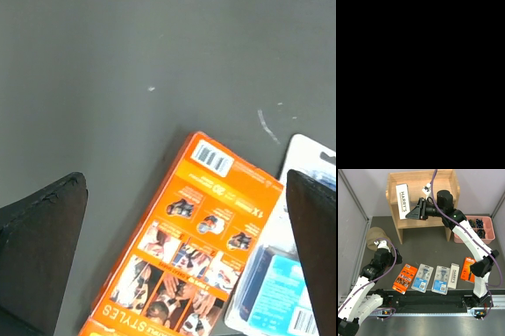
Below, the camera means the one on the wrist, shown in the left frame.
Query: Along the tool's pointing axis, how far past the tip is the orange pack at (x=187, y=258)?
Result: The forward distance from the fingertips along the gripper's pointing direction to the orange pack at (x=187, y=258) is 25 millimeters.
